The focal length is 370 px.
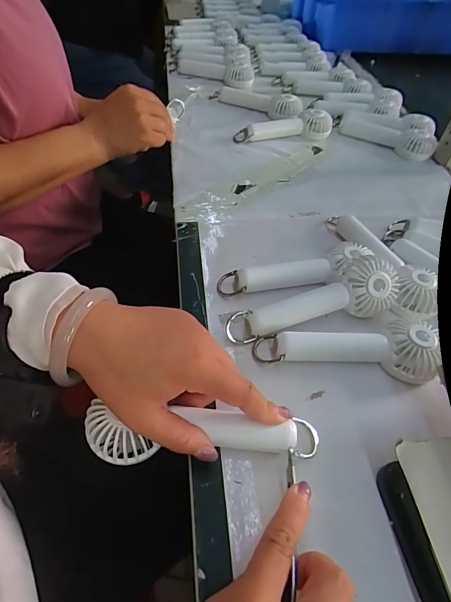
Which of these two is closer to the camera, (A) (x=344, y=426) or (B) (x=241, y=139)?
(A) (x=344, y=426)

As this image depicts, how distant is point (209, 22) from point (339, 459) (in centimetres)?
100.5

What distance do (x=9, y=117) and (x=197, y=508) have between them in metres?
0.407

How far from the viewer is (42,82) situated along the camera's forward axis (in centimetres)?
40.4

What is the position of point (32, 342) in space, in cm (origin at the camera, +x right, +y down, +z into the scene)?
(-12.2, 2.7, 23.6)

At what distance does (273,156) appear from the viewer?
0.554 meters

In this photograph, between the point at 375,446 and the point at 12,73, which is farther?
the point at 12,73

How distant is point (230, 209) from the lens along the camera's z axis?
18.11 inches

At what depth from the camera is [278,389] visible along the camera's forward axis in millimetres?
307

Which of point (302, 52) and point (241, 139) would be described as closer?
point (241, 139)

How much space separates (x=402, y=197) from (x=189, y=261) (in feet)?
1.018

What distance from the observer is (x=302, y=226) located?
17.81 inches

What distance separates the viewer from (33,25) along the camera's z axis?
407mm

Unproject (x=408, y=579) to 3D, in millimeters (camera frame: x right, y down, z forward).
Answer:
(113, 172, 230)

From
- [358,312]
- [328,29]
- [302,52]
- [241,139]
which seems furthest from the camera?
[328,29]

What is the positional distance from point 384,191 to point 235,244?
239 millimetres

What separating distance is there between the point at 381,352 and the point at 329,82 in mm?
620

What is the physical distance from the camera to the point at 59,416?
26.0cm

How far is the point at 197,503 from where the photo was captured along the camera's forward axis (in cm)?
24.9

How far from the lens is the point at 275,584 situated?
0.181 meters

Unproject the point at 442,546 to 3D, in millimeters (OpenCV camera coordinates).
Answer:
(125, 141, 214)

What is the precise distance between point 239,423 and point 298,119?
0.506m

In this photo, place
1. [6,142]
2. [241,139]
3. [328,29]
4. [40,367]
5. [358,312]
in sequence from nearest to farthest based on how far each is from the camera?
1. [40,367]
2. [358,312]
3. [6,142]
4. [241,139]
5. [328,29]
